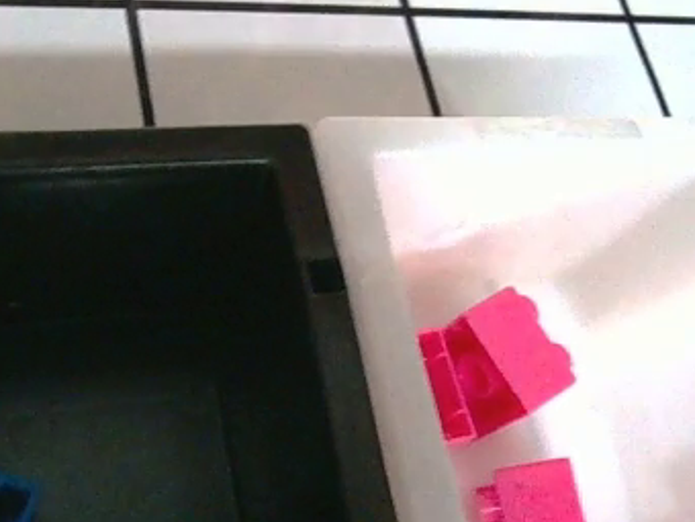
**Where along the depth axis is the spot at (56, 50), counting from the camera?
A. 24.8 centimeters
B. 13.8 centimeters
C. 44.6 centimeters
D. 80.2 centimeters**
A

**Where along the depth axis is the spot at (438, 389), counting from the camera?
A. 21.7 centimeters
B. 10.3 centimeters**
A

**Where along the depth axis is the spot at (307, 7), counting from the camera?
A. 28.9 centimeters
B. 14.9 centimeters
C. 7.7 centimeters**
A

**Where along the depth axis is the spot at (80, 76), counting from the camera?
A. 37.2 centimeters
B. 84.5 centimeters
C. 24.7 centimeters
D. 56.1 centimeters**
C

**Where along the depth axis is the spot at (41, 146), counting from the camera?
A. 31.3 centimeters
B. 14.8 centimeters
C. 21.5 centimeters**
B

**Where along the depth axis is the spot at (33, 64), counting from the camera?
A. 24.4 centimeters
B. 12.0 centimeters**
A

